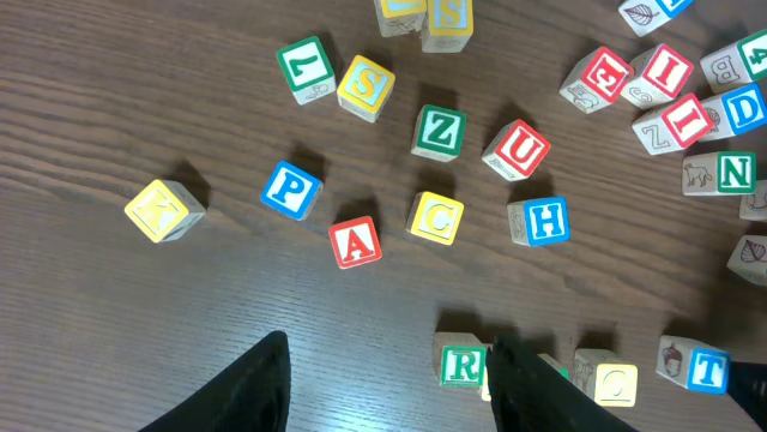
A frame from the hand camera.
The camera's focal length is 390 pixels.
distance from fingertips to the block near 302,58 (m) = 0.215
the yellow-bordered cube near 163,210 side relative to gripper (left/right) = left
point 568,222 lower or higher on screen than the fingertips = higher
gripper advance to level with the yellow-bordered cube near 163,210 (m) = 0.153
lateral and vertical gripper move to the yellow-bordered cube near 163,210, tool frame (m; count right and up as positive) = [-0.142, -0.033]
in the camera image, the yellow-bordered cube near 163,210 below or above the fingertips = above
